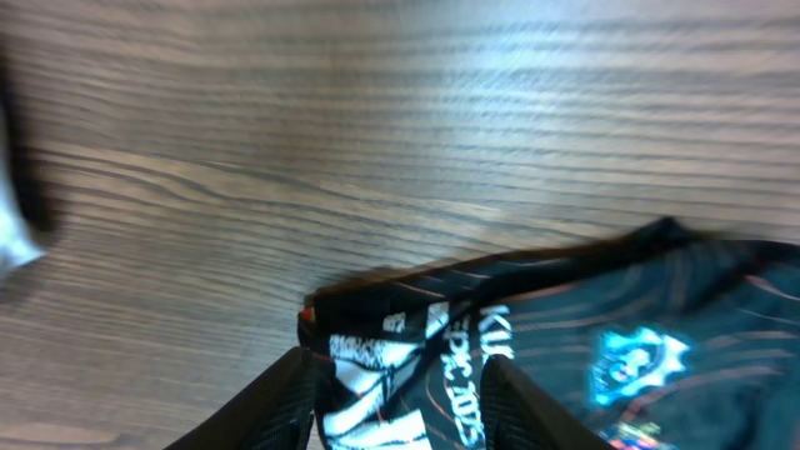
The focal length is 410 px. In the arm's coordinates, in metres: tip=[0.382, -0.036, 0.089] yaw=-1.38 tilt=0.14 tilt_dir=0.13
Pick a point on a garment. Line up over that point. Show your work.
Garment: pixel (629, 314)
Spot straight below the gripper: (397, 233)
Error right in the image ≈ 0.108 m
Error up in the image ≈ -0.034 m
Image right, in the arm's axes = (cos(yaw), sin(yaw)) = (cos(-1.38), sin(-1.38)) = (0.190, -0.982)
Image up, in the arm's axes = (-sin(yaw), cos(yaw)) = (0.982, 0.190)
Move = error right × image right + error up × image up = 0.108 × (0.190, -0.982) + (-0.034) × (0.982, 0.190) = (-0.013, -0.113) m
New position = tip + move = (0.382, -0.036) + (-0.013, -0.113) = (0.369, -0.149) m
Distance to move = √((-0.013)² + (-0.113)²) = 0.114 m
Lined up already (within 0.02 m)? 0.114 ≥ 0.02, so no
